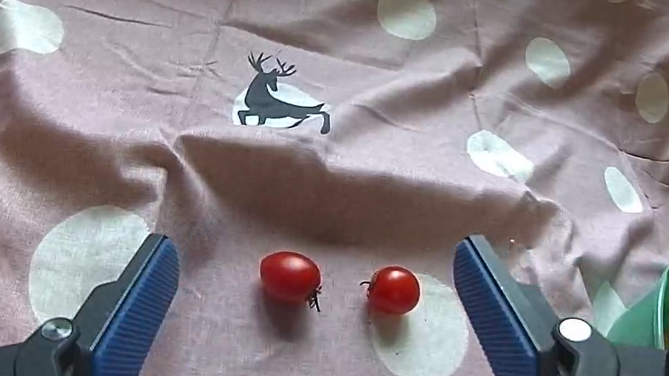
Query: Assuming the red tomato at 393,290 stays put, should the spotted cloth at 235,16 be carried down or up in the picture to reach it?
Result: down
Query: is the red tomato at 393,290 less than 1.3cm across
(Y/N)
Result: N
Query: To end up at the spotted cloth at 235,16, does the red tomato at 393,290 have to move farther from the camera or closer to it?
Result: farther
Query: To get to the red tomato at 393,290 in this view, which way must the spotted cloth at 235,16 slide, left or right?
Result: right
